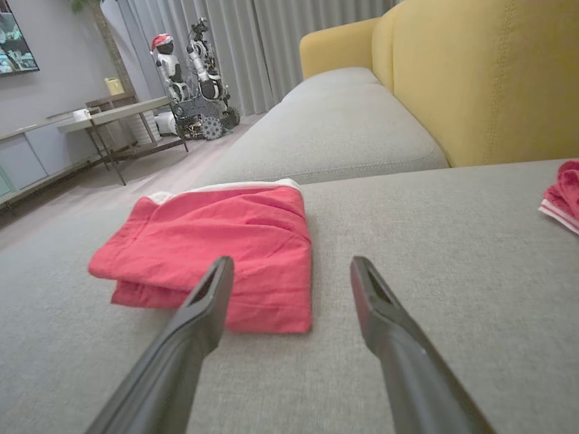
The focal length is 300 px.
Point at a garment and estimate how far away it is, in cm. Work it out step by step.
Location: (221, 241)
Opposite edges: (93, 256), (310, 256)
Size in the image = 310 - 93 = 217 px
Real size ≈ 16.6 cm
Depth = focal length * real size / size in the image = 300 * 16.6 / 217 = 22.9 cm
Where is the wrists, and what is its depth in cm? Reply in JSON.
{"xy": [179, 374], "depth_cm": 6.7}
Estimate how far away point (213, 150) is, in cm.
239.6
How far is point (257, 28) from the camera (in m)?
3.13
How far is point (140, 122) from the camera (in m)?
2.99
